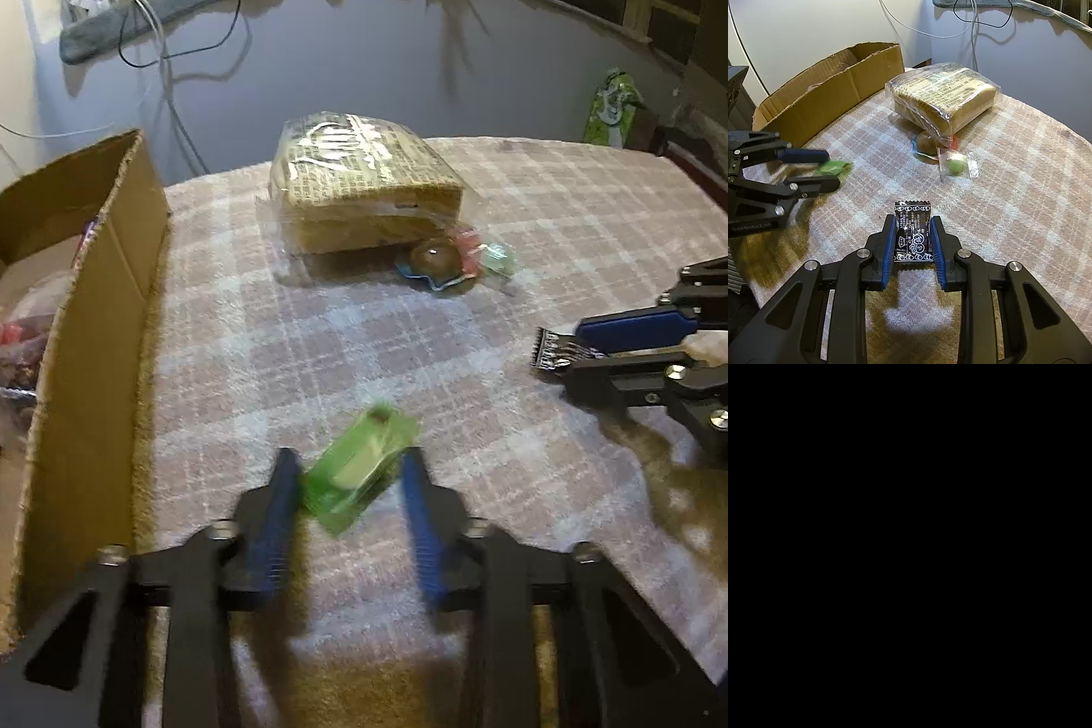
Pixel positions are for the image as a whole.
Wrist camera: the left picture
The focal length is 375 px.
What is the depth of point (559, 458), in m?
0.12
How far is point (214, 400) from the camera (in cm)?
14.1
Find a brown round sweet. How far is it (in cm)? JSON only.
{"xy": [435, 259], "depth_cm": 16.5}
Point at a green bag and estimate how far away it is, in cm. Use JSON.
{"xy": [611, 105], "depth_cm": 55.7}
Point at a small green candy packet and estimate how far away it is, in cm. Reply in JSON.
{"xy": [356, 476], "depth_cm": 11.9}
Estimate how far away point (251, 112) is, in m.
0.52
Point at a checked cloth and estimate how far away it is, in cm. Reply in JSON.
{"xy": [295, 336], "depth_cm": 15.8}
